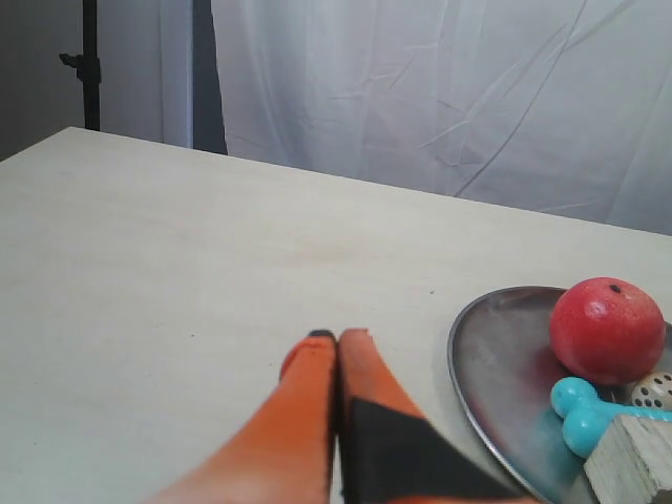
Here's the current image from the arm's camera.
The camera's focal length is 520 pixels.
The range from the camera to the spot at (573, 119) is 79 centimeters.
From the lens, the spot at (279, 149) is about 87 centimeters away.
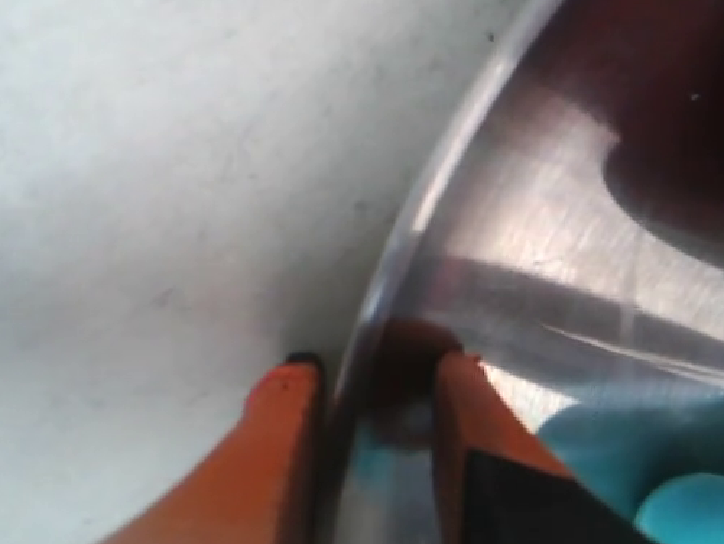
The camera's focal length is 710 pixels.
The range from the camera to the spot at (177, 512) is 7 centimeters.
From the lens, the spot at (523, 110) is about 11 centimeters away.
